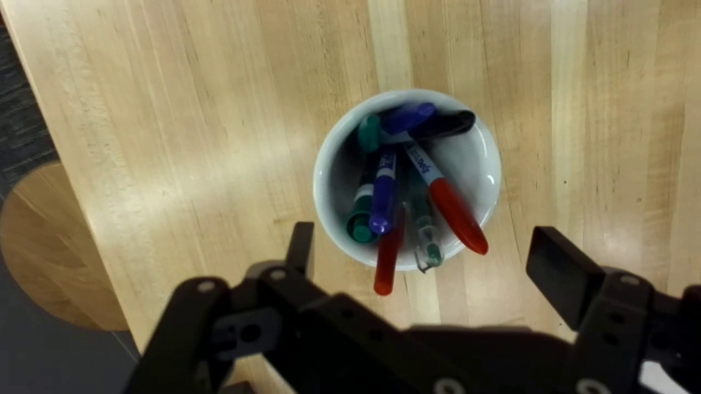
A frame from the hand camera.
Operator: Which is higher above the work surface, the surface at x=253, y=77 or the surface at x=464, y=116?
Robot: The surface at x=464, y=116 is higher.
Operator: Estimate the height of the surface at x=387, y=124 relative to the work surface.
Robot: Its height is 4.7 in.
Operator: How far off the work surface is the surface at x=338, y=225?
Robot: Its height is 4.9 in.
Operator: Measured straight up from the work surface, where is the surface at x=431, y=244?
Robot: Its height is 5.6 in.
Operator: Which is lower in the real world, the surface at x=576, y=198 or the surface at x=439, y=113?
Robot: It's the surface at x=576, y=198.
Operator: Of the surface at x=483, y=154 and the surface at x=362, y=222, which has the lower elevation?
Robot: The surface at x=483, y=154 is lower.
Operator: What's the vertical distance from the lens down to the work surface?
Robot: It's 12.6 in up.
